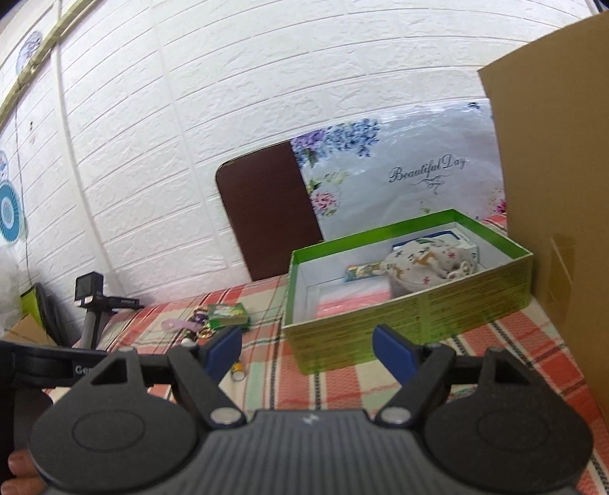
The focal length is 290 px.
Operator: From this vantage point, how far off is the spot at (x=183, y=98) in centimetres?
Robot: About 49.4 cm
Operator: How far off is the spot at (x=250, y=192) from the spot at (x=199, y=186) in centimetres?
Robot: About 11.2 cm
Operator: Not the pixel distance, the real one: how far is the spot at (x=183, y=98) from the spot at (x=443, y=65) in centimetres?
Robot: About 53.5 cm
